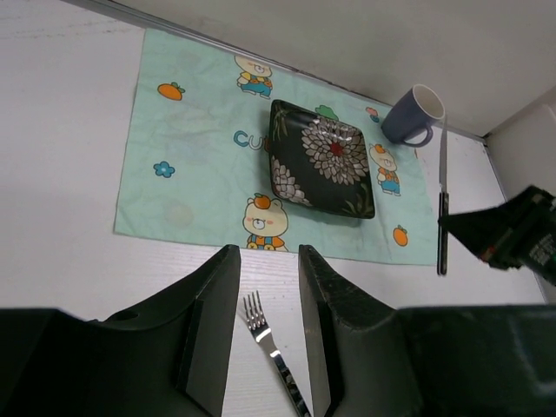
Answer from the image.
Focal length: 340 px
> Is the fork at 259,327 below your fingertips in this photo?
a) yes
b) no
a
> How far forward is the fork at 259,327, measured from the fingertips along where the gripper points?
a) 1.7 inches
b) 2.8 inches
b
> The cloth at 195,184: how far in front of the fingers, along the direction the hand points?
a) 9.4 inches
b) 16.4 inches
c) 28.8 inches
a
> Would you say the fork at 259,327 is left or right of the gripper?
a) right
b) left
b
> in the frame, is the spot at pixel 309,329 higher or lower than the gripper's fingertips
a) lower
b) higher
a
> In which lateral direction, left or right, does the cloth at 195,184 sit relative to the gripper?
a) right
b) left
b
